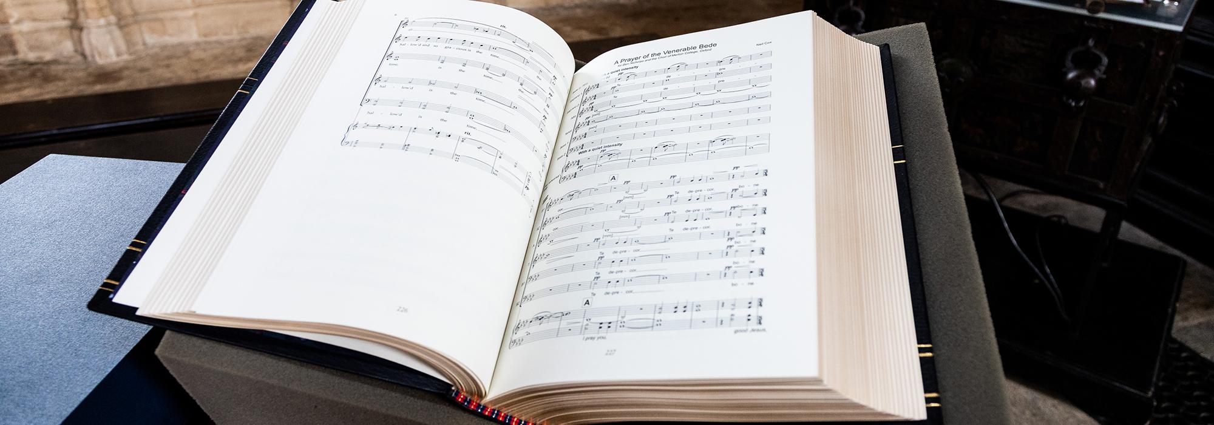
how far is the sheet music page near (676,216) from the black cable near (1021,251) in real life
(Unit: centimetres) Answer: Looks like 98.1 cm.
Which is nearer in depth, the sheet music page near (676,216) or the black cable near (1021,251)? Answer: The sheet music page.
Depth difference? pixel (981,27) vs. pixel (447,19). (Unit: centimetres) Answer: 61.0 cm farther.
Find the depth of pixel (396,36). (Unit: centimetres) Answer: 73.4 cm or so.
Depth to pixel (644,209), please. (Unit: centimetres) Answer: Roughly 63.1 cm.
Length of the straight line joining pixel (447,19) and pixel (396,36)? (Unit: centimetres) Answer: About 4.2 cm.
